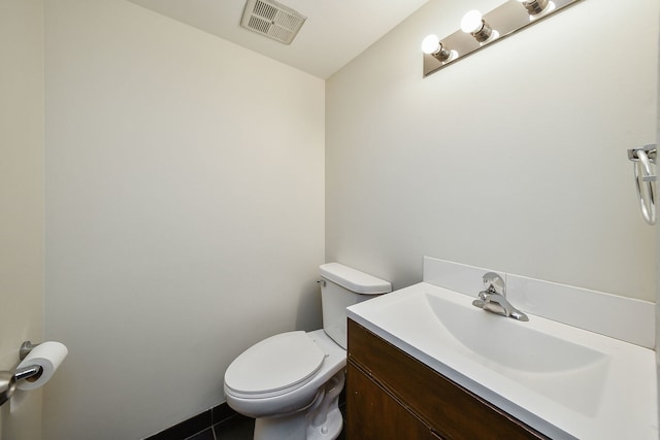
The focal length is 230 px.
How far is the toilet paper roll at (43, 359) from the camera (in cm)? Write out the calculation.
Endpoints: (60, 342), (18, 389)
True size ≈ 19.6 cm
Apparent size = sqrt((60 - 18)^2 + (389 - 342)^2) = 63 px
Distance from the camera = focal length * true size / apparent size = 230 * 19.6 / 63 = 71.6 cm
